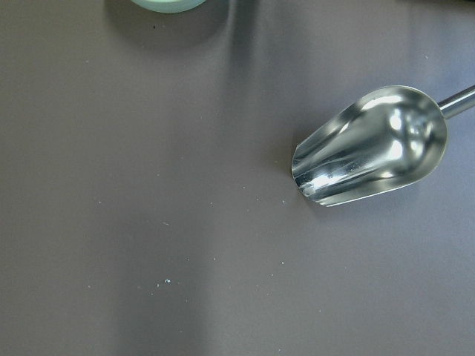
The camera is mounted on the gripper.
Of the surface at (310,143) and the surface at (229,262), the surface at (310,143) is higher.
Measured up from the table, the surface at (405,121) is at 3.1 cm.
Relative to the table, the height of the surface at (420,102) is 4.0 cm.
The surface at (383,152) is 2.7 cm above the table.
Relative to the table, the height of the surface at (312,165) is 1.6 cm.
